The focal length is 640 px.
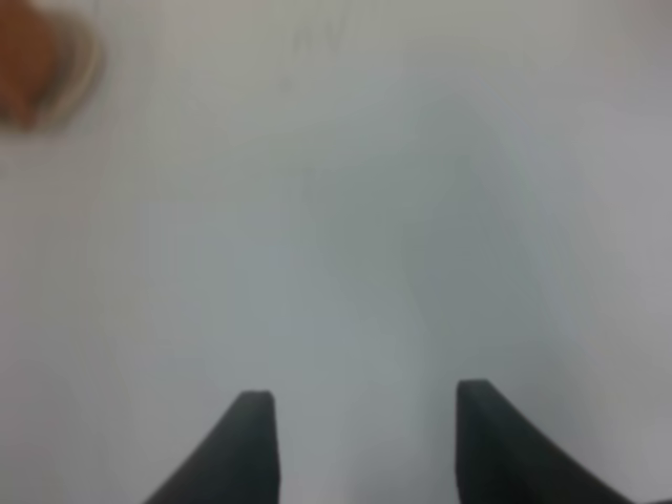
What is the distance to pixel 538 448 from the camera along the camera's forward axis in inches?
3.59

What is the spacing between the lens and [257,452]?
0.102 m

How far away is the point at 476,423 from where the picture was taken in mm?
101

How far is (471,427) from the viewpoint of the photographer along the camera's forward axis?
0.103 m

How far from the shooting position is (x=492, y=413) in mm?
102

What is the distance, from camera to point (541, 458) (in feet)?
0.289

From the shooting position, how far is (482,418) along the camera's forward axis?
9.9 cm
